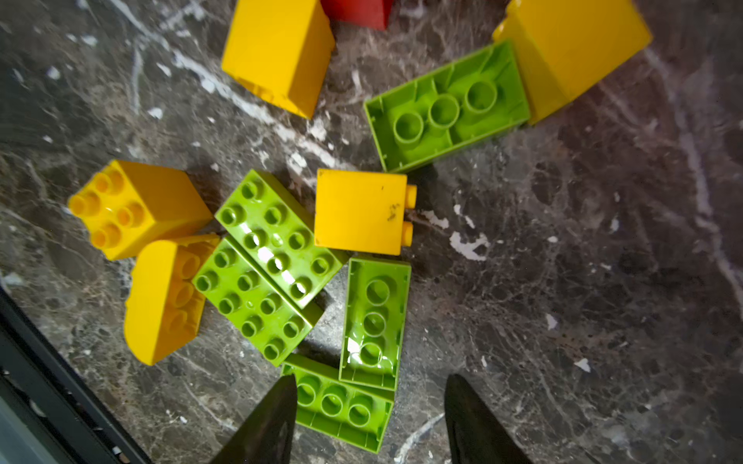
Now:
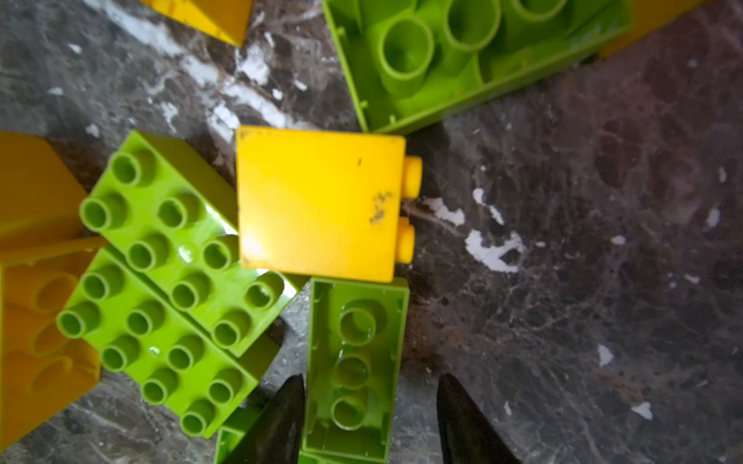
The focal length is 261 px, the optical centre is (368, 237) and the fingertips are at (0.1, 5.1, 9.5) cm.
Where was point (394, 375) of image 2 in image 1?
[401, 325]
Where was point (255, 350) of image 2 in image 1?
[311, 307]
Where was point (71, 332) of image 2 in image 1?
[201, 289]
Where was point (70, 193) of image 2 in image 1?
[200, 205]
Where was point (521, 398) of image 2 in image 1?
[493, 353]
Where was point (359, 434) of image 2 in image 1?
[377, 371]
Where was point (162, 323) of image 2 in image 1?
[256, 285]
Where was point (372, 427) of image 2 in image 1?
[386, 366]
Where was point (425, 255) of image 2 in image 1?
[423, 248]
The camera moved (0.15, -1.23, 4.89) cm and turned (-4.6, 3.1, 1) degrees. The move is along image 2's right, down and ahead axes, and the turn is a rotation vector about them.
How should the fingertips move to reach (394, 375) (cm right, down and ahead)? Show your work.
Same point in image 1: (401, 325)
Lens distortion: small
Without the rotation = (401, 325) rotated by (4.6, -3.1, -1) degrees = (387, 301)
Shift in y = 301 − 375 = -74 px
Pixels from centre = 301 − 237 = 64 px
Depth = (focal length × move down − pixels from centre × move ahead) ÷ shift = (261 × (-1.23) − 64 × 4.89) ÷ (-74) = (-321.03 − 312.96) ÷ (-74) = -633.99 ÷ (-74) = 8.6 cm
Right of the camera ≈ 0.9 cm
Down from the camera ≈ 4.2 cm
Offset = (right, down, depth) − fingertips = (0.9, 4.2, 8.6) − (0.1, 5.1, 9.5) = (0.8, -0.9, -0.9) cm
Between the fingers? maybe
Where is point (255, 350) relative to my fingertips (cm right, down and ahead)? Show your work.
Same point in image 1: (311, 307)
Lens distortion: small
Without the rotation = (311, 307) rotated by (4.6, -3.1, -1) degrees = (298, 287)
Shift in y = 287 − 350 = -63 px
Pixels from centre = 287 − 237 = 50 px
Depth = (focal length × move down − pixels from centre × move ahead) ÷ shift = (261 × (-1.23) − 50 × 4.89) ÷ (-63) = (-321.03 − 244.5) ÷ (-63) = -565.53 ÷ (-63) = 9.0 cm
Right of the camera ≈ -3.9 cm
Down from the camera ≈ 3.6 cm
Offset = (right, down, depth) − fingertips = (-3.9, 3.6, 9.0) − (0.1, 5.1, 9.5) = (-4.0, -1.5, -0.5) cm
Between the fingers? maybe
